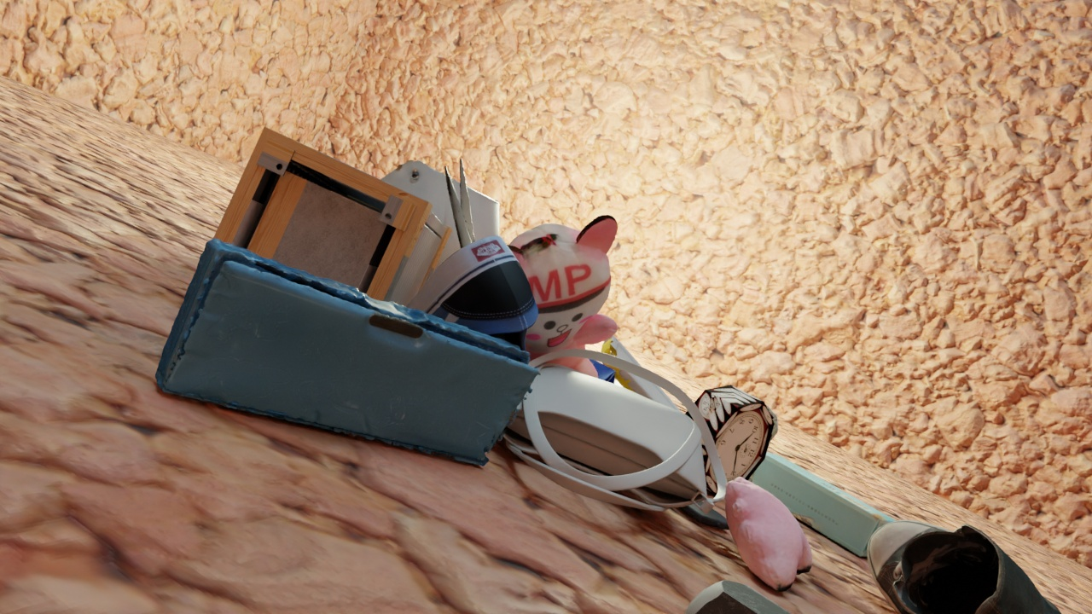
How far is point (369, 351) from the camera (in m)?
0.470
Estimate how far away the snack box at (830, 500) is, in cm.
94.9
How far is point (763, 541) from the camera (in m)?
0.610
